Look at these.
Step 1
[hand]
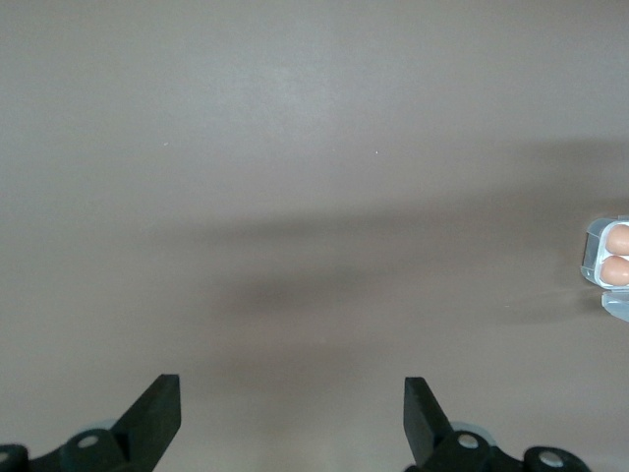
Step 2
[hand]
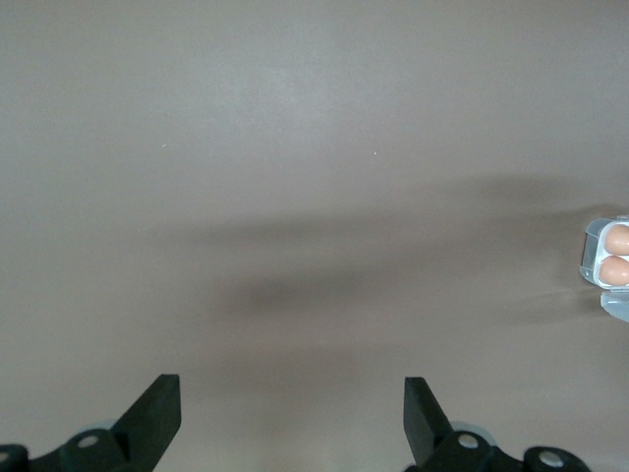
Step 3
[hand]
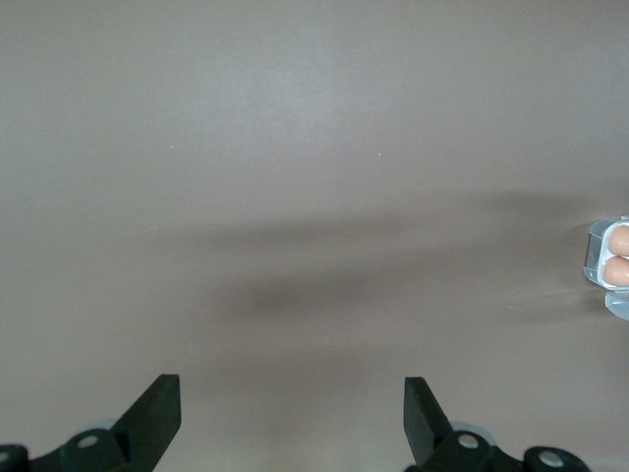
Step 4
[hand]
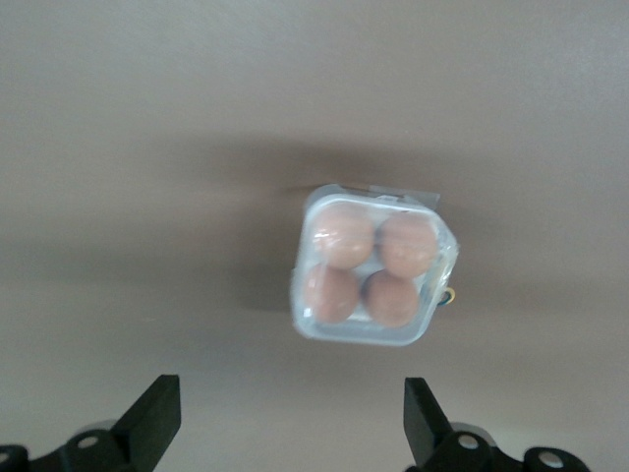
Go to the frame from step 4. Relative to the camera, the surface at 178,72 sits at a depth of 10 in.
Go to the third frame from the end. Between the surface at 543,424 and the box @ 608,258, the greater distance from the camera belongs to the surface at 543,424.
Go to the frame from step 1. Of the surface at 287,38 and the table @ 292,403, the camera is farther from the table @ 292,403.
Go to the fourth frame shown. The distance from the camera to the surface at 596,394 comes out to 16 in.
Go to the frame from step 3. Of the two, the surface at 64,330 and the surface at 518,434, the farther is the surface at 518,434.
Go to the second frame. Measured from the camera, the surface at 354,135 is 20 in away.
